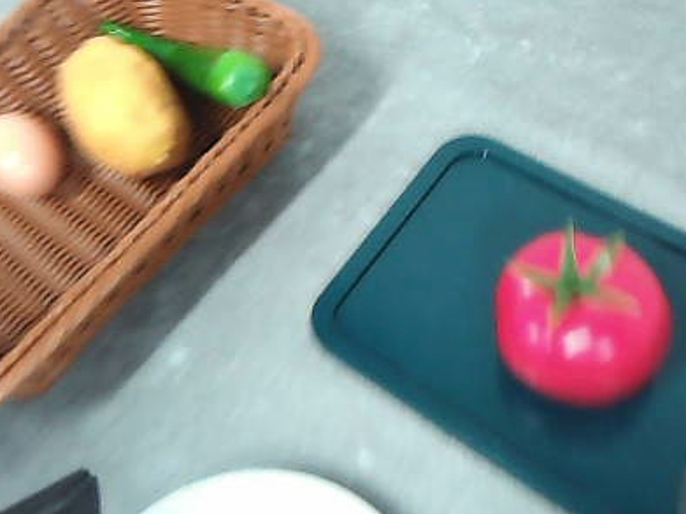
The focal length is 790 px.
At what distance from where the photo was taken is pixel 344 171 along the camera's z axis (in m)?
0.49

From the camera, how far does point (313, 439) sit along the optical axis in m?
0.41

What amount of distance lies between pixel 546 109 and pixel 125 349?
0.29 meters

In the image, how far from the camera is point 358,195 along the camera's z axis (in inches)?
18.74

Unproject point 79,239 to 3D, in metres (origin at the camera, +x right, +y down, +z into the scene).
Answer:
(-0.158, -0.010, 0.489)

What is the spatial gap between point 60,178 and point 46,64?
0.274 ft

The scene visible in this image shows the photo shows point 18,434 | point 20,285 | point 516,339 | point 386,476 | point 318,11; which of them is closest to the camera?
point 516,339

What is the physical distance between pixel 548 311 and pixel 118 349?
24.8 centimetres

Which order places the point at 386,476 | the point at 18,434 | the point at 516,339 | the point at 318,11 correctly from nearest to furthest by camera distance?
the point at 516,339
the point at 386,476
the point at 18,434
the point at 318,11

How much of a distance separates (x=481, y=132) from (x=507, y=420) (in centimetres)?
18.2

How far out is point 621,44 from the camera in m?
0.49

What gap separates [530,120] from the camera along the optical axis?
0.48 metres

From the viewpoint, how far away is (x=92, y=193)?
0.50m

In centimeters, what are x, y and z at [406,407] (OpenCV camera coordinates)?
(3.3, 7.9, 40.6)

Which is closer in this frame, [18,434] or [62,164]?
[18,434]

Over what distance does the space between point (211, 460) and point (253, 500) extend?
0.04 meters

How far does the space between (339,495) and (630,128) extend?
10.60 inches

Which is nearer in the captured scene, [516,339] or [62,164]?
[516,339]

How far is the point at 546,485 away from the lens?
1.203ft

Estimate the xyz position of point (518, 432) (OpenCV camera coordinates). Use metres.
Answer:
(0.087, 0.087, 0.384)

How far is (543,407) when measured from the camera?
1.273 ft

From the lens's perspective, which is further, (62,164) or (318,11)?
(318,11)

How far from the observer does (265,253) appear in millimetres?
469
